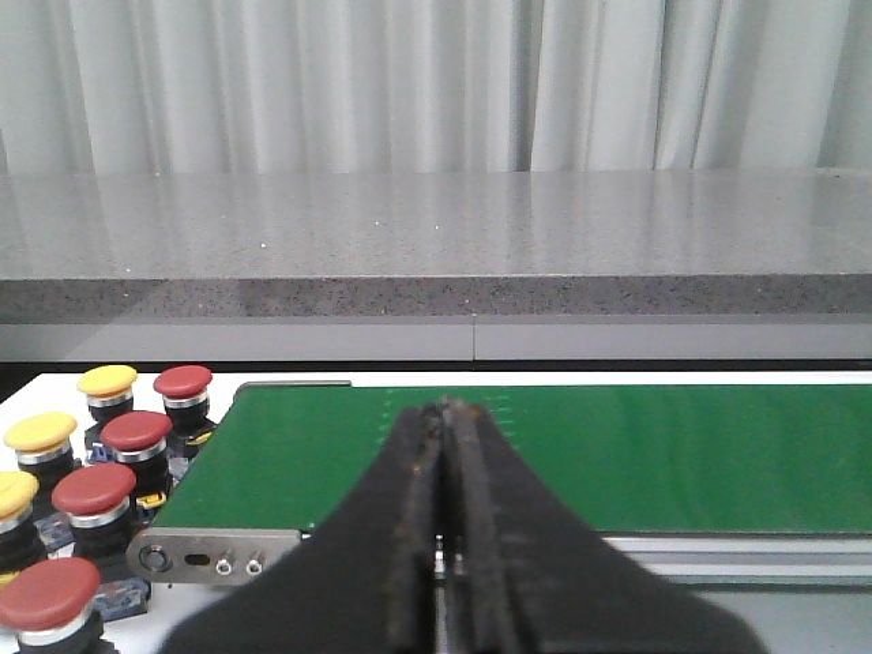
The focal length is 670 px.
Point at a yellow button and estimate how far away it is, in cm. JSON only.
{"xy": [106, 380], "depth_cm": 45.6}
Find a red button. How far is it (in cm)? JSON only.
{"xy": [52, 592], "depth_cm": 27.3}
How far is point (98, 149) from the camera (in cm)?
102.3
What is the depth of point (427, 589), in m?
0.077
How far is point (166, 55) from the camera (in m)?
0.983
